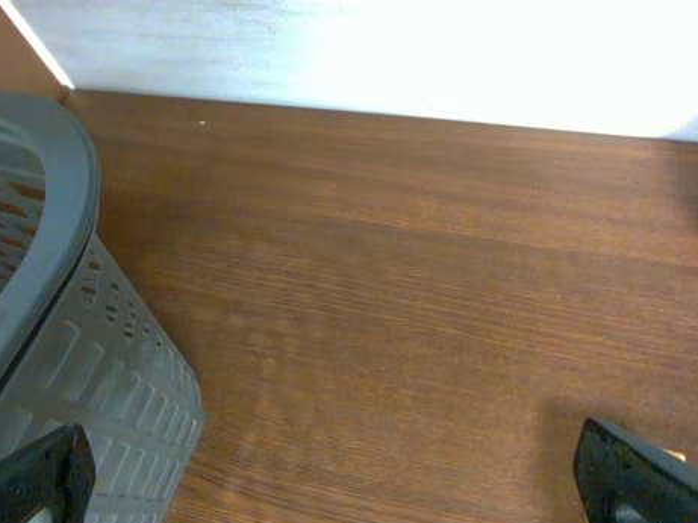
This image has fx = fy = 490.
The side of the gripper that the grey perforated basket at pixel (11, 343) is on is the left.
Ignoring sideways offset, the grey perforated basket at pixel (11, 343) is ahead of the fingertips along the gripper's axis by five centimetres.
